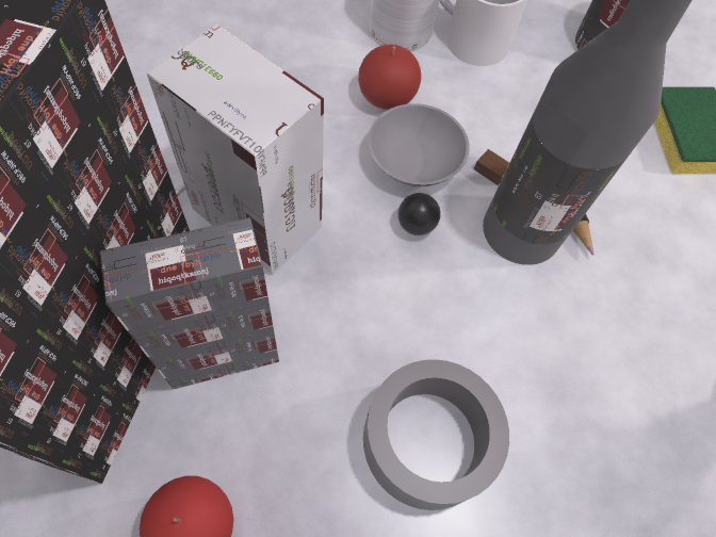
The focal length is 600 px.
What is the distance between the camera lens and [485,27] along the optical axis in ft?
2.073

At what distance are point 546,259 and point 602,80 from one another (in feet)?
0.704

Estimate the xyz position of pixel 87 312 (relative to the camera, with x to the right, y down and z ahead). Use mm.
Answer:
(-164, 27, 359)

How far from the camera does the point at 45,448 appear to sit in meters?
0.353

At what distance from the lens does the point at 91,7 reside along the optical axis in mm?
281

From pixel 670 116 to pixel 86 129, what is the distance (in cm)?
56.9

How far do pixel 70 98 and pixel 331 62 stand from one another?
1.396 ft

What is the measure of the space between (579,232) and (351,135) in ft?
0.805

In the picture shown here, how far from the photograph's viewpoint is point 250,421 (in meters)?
0.484

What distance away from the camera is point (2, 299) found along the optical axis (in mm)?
276

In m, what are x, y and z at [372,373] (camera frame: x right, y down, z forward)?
(0.012, 0.089, 0.509)

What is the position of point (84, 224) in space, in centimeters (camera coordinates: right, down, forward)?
(-15.2, -2.5, 32.8)

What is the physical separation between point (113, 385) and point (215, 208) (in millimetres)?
174

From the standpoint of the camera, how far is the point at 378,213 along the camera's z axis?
582 mm

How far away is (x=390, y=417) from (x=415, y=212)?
0.181m

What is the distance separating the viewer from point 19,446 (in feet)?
1.068

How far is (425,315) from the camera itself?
1.759 ft

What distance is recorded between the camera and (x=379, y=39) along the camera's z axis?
0.677 m
